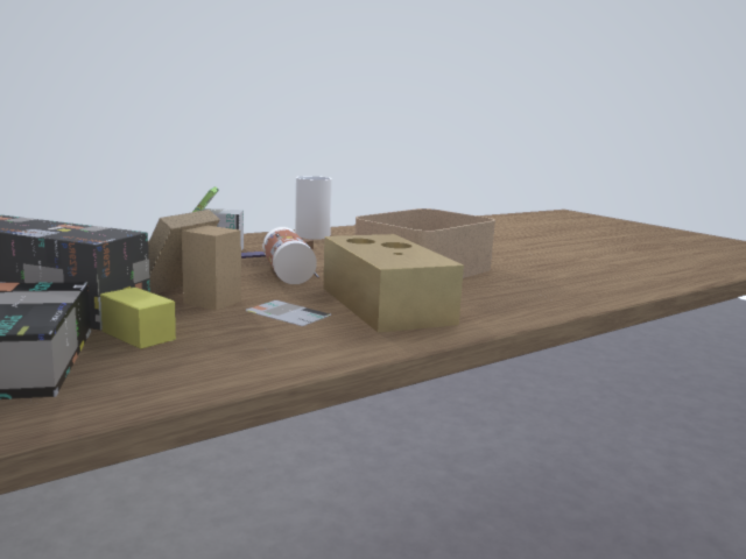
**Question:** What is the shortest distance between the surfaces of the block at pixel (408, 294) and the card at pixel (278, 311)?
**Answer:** approximately 0.03 meters

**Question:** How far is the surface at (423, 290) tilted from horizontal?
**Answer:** approximately 90 deg

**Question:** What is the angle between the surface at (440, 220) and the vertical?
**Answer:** approximately 0 deg

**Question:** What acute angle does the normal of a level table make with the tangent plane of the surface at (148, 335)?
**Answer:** approximately 0 deg

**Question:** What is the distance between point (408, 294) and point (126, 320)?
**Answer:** approximately 0.29 meters

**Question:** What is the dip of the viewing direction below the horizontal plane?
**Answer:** approximately 14 deg

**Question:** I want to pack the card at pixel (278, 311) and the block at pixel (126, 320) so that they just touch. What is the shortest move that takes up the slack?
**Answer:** approximately 0.11 meters

